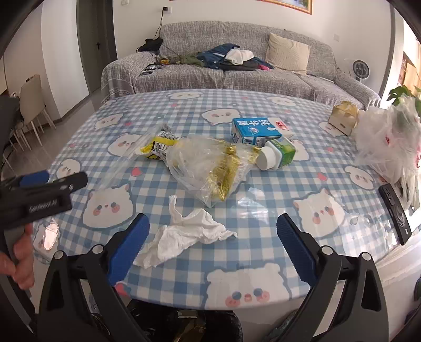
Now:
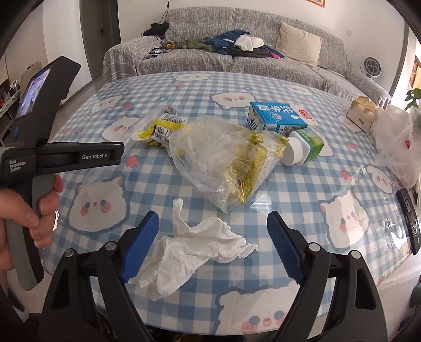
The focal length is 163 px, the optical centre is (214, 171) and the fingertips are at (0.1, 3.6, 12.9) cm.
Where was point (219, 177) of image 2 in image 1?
[204, 181]
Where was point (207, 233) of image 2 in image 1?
[194, 220]
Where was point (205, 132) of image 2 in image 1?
[192, 147]
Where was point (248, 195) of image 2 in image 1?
[227, 193]
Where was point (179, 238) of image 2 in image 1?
[174, 225]
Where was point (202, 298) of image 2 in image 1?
[193, 275]
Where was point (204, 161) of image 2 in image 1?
[192, 168]
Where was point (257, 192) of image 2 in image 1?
[236, 192]
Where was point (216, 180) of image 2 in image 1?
[201, 182]
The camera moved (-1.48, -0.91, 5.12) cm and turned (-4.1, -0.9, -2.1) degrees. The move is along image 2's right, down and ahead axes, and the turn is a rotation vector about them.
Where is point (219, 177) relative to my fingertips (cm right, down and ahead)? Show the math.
Same point in image 1: (204, 181)
Lens distortion: small
Without the rotation = (204, 181) rotated by (4.1, 0.9, 2.1) degrees = (206, 169)
Disparity in x = 206 - 219 = -13 px
Pixels from centre = 206 - 214 = -8 px
Depth = (focal length * move right - pixels from centre * move ahead) / disparity = (163 * (-1.48) - (-8) * 5.12) / (-13) = (-241.24 - (-40.96)) / (-13) = -200.28 / (-13) = 15.4 cm
Right of the camera = (x - centre x) * depth / focal length = (219 - 214) * 15.4 / 163 = 0.5 cm
Down from the camera = (y - centre y) * depth / focal length = (177 - 171) * 15.4 / 163 = 0.6 cm
Offset = (right, down, depth) - fingertips = (0.5, 0.6, 15.4) - (0.1, 3.6, 12.9) = (0.4, -3.0, 2.5) cm
Between the fingers? no
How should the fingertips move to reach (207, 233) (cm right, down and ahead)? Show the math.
Same point in image 1: (194, 220)
Lens distortion: small
Without the rotation = (194, 220) rotated by (4.1, 0.9, 2.1) degrees = (195, 207)
Disparity in y = 207 - 233 = -26 px
Pixels from centre = 207 - 171 = 36 px
Depth = (focal length * move down - pixels from centre * move ahead) / disparity = (163 * (-0.91) - 36 * 5.12) / (-26) = (-148.33 - 184.32) / (-26) = -332.65 / (-26) = 12.8 cm
Right of the camera: about -0.6 cm
Down from the camera: about 5.2 cm
Offset = (right, down, depth) - fingertips = (-0.6, 5.2, 12.8) - (0.1, 3.6, 12.9) = (-0.7, 1.6, -0.1) cm
Between the fingers? maybe
